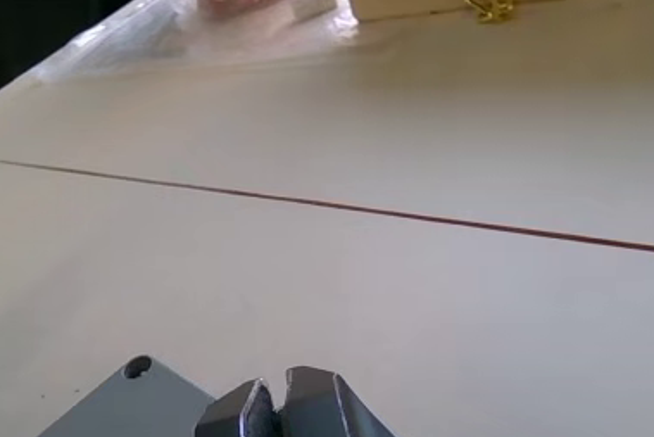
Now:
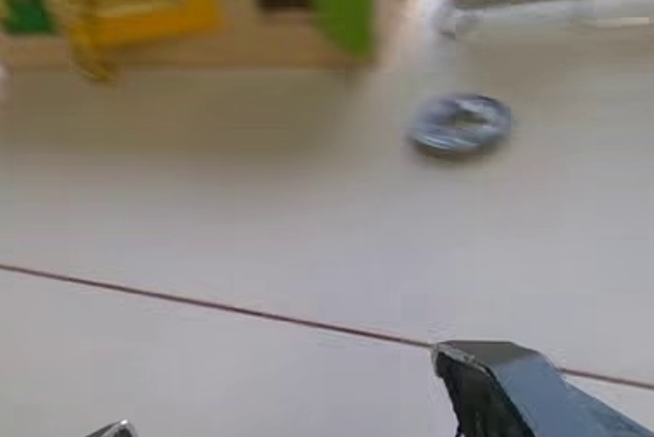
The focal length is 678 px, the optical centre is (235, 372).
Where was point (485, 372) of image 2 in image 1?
on the gripper
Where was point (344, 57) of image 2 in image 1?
out of view
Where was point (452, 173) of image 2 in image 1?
out of view
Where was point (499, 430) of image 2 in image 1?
on the gripper
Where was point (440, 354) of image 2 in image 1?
on the gripper
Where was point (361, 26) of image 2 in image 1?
out of view
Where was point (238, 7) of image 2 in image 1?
out of view
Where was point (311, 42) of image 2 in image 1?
out of view
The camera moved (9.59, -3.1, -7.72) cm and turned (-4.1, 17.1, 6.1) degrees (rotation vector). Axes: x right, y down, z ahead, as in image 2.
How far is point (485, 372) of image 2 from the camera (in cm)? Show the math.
Same point in image 1: it moves with the camera, so can't triangulate
Estimated depth ≈ 8.0 cm
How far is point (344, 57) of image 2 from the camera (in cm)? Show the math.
Same point in image 1: out of view, so can't triangulate
Estimated depth ≈ 37.3 cm
